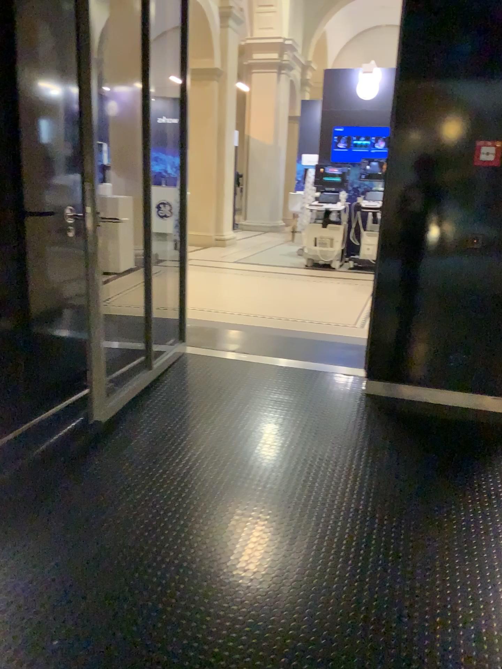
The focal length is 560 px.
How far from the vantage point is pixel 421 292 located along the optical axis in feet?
10.8

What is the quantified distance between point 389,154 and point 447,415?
1542mm

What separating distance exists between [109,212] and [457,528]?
2149 millimetres

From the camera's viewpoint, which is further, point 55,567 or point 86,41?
point 86,41

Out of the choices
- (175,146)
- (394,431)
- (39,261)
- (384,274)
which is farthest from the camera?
(175,146)

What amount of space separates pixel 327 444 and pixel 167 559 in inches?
44.1

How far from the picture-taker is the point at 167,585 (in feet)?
6.35

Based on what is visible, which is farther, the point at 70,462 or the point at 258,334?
the point at 258,334

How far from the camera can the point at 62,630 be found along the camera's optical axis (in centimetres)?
174

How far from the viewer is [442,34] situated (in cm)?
292

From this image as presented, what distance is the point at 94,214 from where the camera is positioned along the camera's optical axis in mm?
2586

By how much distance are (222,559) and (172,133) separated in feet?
9.02

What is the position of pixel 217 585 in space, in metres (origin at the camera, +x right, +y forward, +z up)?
(-0.12, 1.94, -0.90)

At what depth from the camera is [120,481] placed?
8.28 feet

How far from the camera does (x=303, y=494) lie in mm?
2467

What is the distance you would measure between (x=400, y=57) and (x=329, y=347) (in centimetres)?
213

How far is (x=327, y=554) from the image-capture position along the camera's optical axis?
2100 mm

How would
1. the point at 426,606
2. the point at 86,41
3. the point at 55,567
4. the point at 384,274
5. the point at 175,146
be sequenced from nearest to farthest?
the point at 426,606 < the point at 55,567 < the point at 86,41 < the point at 384,274 < the point at 175,146

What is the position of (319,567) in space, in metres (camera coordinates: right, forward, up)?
(0.25, 2.03, -0.88)

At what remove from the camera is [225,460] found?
8.93 feet

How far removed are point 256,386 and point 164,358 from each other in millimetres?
667

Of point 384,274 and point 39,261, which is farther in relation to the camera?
point 384,274

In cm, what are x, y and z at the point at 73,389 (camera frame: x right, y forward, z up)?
(-93, 292, -33)
